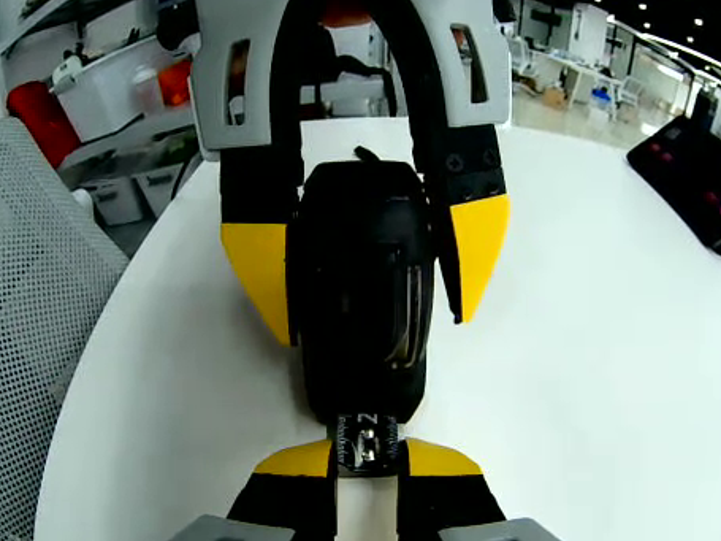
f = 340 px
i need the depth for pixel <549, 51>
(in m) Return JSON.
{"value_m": 3.336}
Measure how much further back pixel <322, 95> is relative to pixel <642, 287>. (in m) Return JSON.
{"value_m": 0.695}
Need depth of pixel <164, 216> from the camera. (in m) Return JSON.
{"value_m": 0.271}
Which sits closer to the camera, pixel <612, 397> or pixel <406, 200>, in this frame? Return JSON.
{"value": "pixel <406, 200>"}
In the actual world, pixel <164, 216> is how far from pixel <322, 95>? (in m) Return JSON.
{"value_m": 0.762}
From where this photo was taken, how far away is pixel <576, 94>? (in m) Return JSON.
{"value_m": 3.086}
